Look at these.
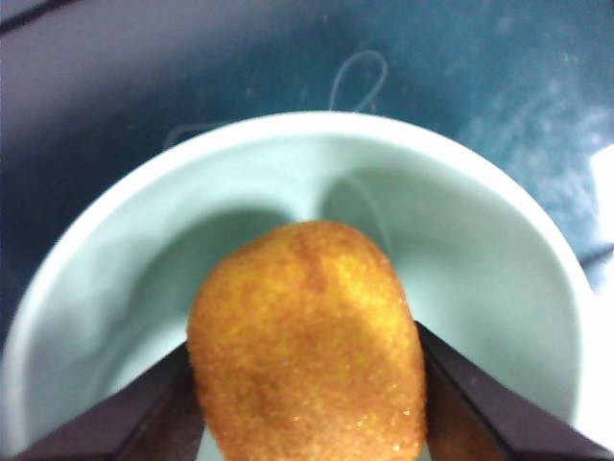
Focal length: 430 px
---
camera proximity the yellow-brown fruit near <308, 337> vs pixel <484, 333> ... yellow-brown fruit near <308, 337>
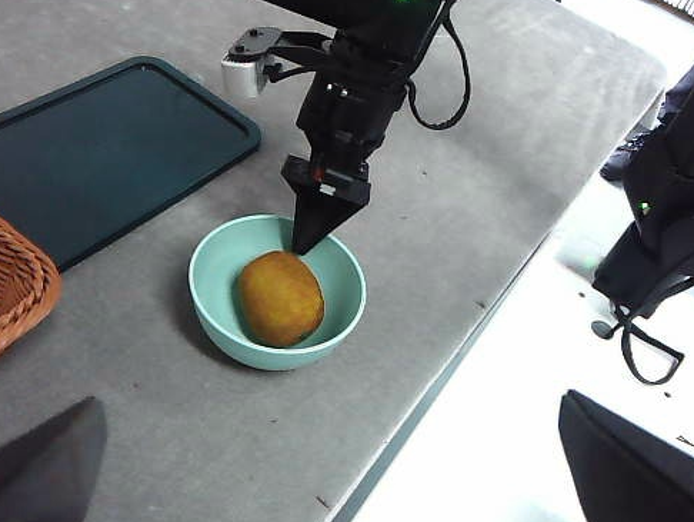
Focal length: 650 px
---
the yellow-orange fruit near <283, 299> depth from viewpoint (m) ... 0.440
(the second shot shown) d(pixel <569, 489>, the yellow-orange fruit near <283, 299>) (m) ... 0.231
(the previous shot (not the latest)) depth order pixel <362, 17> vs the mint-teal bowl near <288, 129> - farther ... pixel <362, 17>
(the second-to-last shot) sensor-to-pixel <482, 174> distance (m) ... 0.091
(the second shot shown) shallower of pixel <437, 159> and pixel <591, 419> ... pixel <591, 419>
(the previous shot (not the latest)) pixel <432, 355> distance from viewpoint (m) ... 0.100
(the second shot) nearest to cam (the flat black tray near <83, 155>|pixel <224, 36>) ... flat black tray near <83, 155>
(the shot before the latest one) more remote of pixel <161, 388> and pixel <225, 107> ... pixel <225, 107>
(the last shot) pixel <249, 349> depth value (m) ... 0.413
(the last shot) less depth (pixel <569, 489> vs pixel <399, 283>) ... pixel <569, 489>
